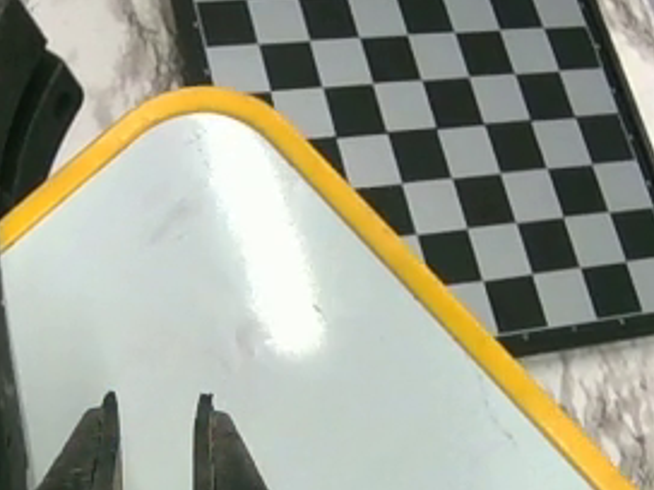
Pixel column 210, row 296 — depth?
(A) 8.0 in
(B) 21.9 in
(C) 13.2 in
A
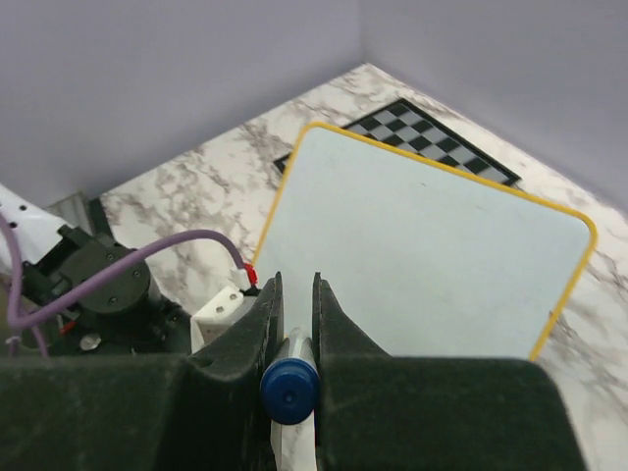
Pixel column 613, row 409 — depth?
(A) 32.1 in
(B) 17.2 in
B
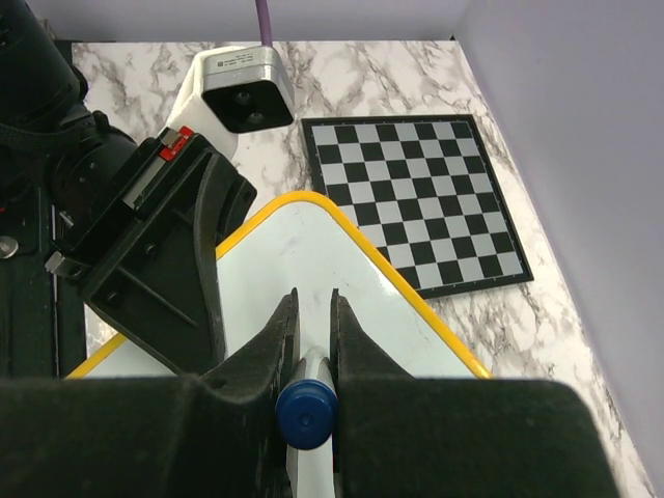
Pixel column 495, row 93 — depth?
(A) 65.4 in
(B) 14.2 in
(C) 140.4 in
(D) 30.4 in
D
